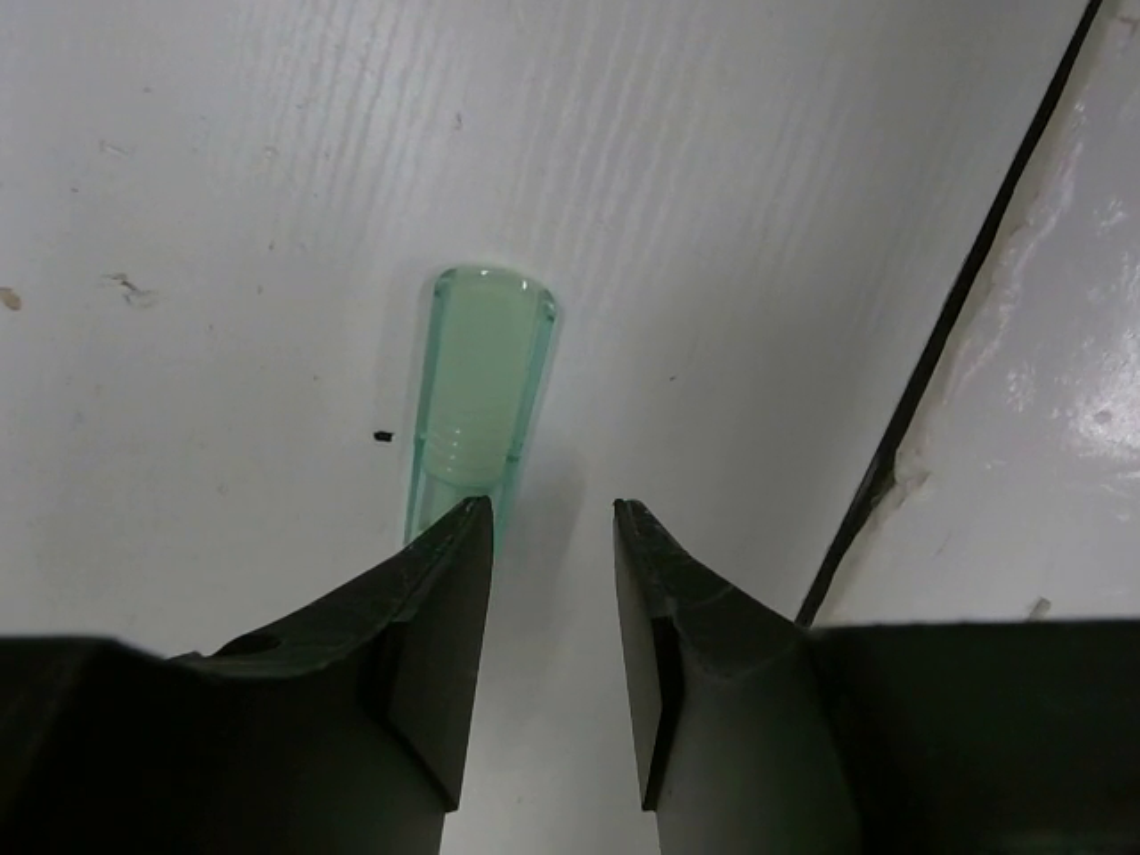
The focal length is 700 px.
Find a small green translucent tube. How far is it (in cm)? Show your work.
Position in the image: (492, 316)
Endpoints: (420, 400), (531, 416)
Size in pixels = √((531 - 420)² + (416 - 400)²) = 112 px
True size ≈ 2.7 cm
Depth = focal length × true size / size in pixels = 700 × 2.7 / 112 = 16.9 cm
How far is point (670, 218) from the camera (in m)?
0.158
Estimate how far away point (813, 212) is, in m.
0.159
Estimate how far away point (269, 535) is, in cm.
17.6
